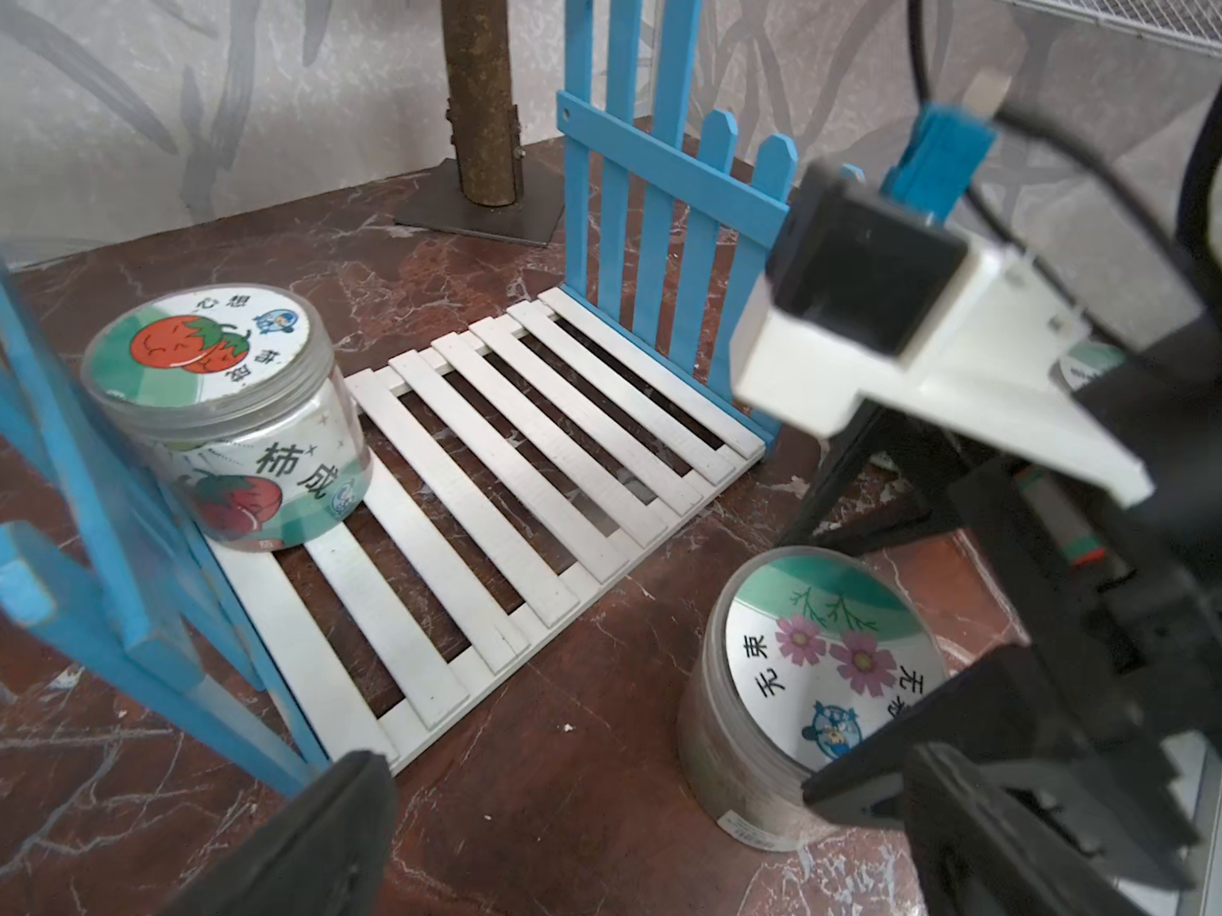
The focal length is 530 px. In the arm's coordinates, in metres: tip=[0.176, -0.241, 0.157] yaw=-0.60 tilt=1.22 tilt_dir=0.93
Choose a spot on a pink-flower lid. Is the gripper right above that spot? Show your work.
Pink-flower lid: at (826, 640)
Spot straight below the gripper: (602, 897)
Error right in the picture ≈ 0.071 m
Error up in the picture ≈ 0.059 m
Picture right, in the arm's axes = (cos(yaw), sin(yaw)) = (cos(-0.60), sin(-0.60)) = (0.825, -0.565)
Picture up, in the arm's axes = (-sin(yaw), cos(yaw)) = (0.565, 0.825)
Move = error right × picture right + error up × picture up = 0.071 × (0.825, -0.565) + 0.059 × (0.565, 0.825) = (0.092, 0.009) m
New position = tip + move = (0.176, -0.241) + (0.092, 0.009) = (0.268, -0.232) m
Length of the move = √(0.092² + 0.009²) = 0.092 m
Lined up (within 0.02 m)? 0.092 ≥ 0.02, so no
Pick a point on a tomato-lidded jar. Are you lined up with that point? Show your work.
Tomato-lidded jar: at (213, 375)
Spot straight below the gripper: (602, 897)
Error right in the picture ≈ -0.165 m
Error up in the picture ≈ 0.140 m
Picture right, in the arm's axes = (cos(yaw), sin(yaw)) = (cos(-0.60), sin(-0.60)) = (0.825, -0.565)
Picture up, in the arm's axes = (-sin(yaw), cos(yaw)) = (0.565, 0.825)
Move = error right × picture right + error up × picture up = -0.165 × (0.825, -0.565) + 0.140 × (0.565, 0.825) = (-0.057, 0.209) m
New position = tip + move = (0.176, -0.241) + (-0.057, 0.209) = (0.119, -0.032) m
Length of the move = √((-0.057)² + 0.209²) = 0.217 m
Lined up (within 0.02 m)? 0.217 ≥ 0.02, so no
